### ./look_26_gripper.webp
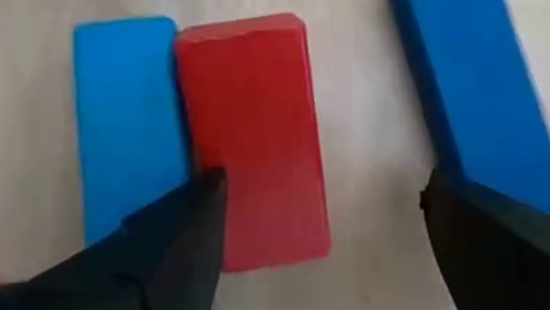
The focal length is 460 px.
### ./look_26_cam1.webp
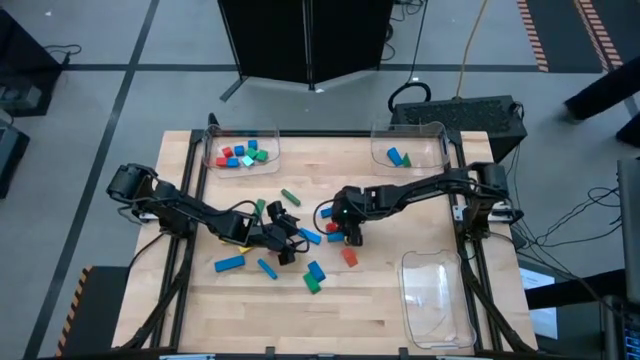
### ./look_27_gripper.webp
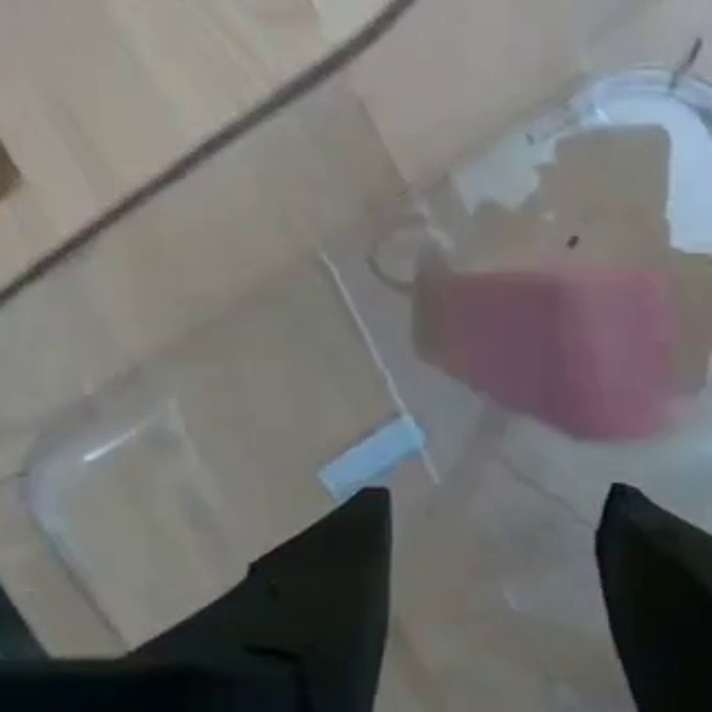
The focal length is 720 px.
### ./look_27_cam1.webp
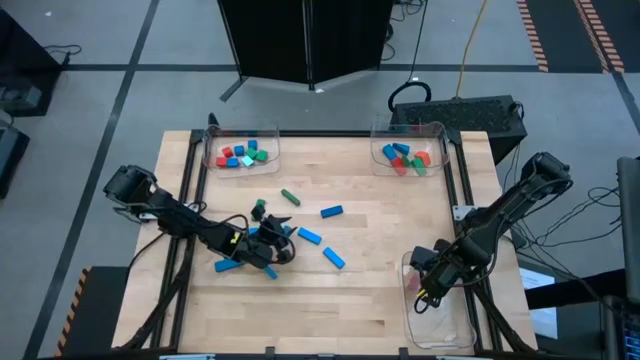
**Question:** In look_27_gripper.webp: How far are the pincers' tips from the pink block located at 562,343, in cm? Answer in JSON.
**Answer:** {"result_cm": 7.7}

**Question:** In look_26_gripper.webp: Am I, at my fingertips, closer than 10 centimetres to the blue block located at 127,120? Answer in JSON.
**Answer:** {"result": true}

